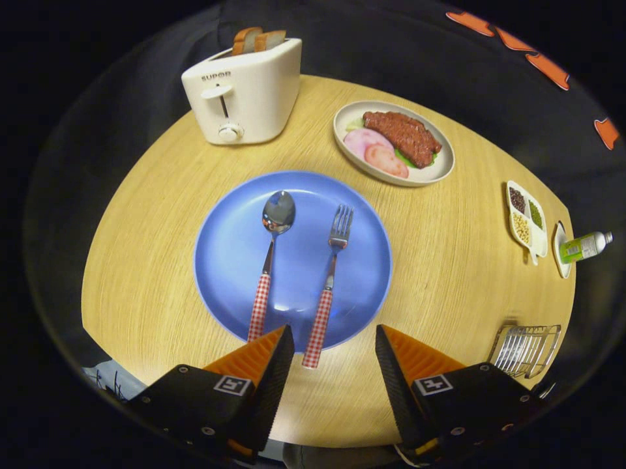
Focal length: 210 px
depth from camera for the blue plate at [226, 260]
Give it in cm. 22.2 centimeters or so.
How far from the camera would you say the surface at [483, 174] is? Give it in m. Roughly 0.310 meters.
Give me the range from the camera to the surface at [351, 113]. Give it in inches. I'd estimate 12.4 inches.
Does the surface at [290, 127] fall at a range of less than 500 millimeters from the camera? yes
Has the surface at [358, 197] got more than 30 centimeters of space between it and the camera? no
